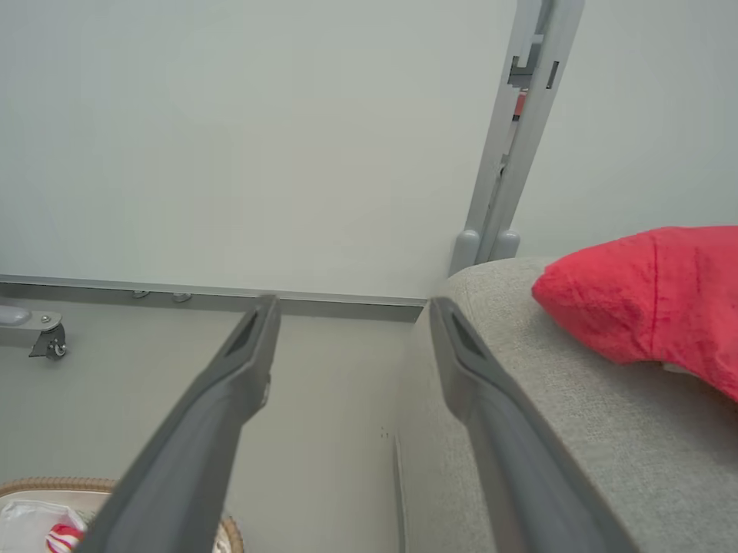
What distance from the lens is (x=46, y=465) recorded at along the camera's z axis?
1.630 feet

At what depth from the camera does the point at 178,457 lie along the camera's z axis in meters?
0.063

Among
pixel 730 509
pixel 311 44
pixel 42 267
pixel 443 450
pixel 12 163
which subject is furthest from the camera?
pixel 42 267

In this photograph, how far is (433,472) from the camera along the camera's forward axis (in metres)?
0.303

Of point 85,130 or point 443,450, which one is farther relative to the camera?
point 85,130

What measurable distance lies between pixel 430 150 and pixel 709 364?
46.4 centimetres

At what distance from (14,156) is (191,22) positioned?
0.392m

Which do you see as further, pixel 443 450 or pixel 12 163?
pixel 12 163

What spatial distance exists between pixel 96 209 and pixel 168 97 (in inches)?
10.18

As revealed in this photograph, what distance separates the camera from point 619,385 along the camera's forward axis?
25.8 centimetres

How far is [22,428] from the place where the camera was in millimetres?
534

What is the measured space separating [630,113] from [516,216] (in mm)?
214

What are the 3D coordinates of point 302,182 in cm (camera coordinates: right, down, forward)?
(-11.0, -15.5, 61.4)

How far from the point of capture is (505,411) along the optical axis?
0.074 meters

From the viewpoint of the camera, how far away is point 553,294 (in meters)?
0.269

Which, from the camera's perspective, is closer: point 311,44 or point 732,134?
point 311,44

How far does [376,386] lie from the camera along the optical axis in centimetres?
66.5

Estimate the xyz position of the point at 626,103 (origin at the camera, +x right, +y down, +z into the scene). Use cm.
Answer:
(37.2, -25.1, 56.0)

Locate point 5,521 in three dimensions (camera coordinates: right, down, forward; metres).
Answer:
(-0.364, 0.247, 0.334)

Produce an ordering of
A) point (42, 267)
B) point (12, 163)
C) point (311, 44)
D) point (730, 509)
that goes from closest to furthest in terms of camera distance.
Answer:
point (730, 509) → point (311, 44) → point (12, 163) → point (42, 267)

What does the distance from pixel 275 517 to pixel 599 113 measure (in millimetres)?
725

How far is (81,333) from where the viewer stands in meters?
0.701

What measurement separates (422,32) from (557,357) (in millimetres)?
444
